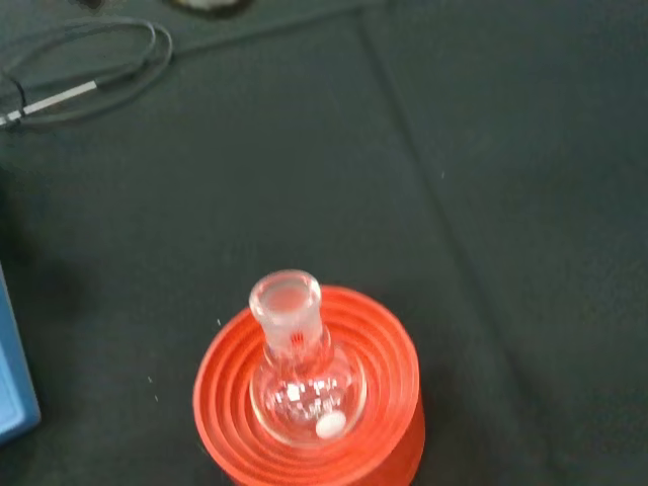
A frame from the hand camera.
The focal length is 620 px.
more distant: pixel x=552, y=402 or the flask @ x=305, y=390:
pixel x=552, y=402
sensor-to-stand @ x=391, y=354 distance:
10.1 in
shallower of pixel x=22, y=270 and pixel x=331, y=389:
pixel x=331, y=389
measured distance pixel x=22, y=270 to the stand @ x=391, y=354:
10.1 in
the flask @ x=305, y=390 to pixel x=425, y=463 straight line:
2.8 in
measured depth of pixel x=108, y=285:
14.6 in
